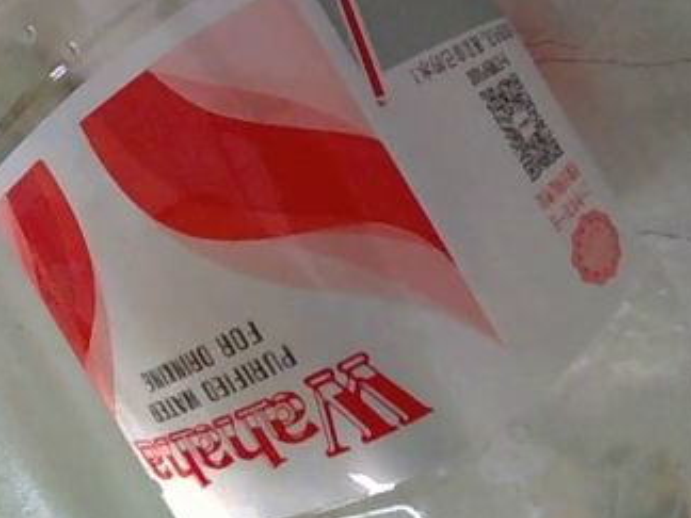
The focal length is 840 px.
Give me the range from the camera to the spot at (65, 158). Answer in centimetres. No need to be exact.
~8 cm.

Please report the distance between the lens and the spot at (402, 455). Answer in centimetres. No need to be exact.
~8 cm.

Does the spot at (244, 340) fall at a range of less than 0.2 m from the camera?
Yes.

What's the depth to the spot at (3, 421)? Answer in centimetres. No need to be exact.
~12 cm.

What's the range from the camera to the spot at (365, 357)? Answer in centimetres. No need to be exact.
~8 cm.

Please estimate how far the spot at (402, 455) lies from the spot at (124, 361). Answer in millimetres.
~30 mm.

